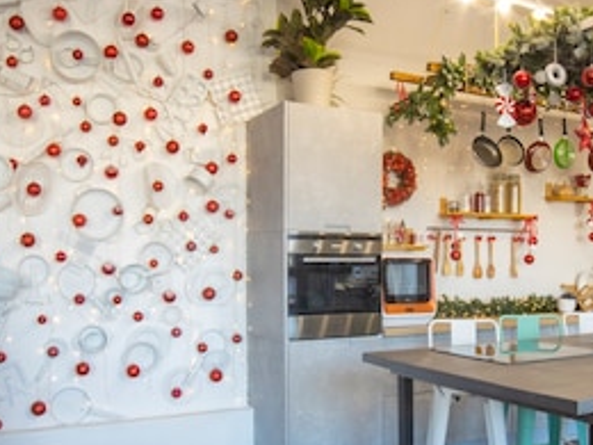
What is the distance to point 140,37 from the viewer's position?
3923 millimetres

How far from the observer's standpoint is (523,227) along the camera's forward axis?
5.13m

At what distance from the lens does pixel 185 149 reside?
404 centimetres

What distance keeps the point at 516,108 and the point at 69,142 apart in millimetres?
2287

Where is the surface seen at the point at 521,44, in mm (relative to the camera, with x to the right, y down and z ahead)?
(922, -717, 2841)

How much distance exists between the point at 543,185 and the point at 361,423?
2564mm

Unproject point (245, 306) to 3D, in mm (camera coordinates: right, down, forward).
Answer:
(-301, 517, 4149)

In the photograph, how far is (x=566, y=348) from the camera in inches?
114

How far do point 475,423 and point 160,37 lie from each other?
297 cm

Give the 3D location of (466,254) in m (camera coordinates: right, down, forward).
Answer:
(1.23, 0.24, 4.91)

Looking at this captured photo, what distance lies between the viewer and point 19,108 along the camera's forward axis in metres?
3.65

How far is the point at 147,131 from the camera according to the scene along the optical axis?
394cm

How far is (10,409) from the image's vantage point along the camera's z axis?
11.7 feet

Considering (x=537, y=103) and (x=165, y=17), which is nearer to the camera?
(x=537, y=103)

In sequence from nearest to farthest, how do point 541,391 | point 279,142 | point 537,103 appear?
point 541,391
point 537,103
point 279,142

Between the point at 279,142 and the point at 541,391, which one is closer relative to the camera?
the point at 541,391

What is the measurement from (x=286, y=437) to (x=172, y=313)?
953mm

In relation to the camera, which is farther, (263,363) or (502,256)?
(502,256)

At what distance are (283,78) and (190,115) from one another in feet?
1.94

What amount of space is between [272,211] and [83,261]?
3.43ft

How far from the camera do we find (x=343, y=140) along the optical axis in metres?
3.91

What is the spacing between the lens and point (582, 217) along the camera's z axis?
5437 mm

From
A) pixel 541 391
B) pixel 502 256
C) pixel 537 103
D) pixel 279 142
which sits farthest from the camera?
pixel 502 256
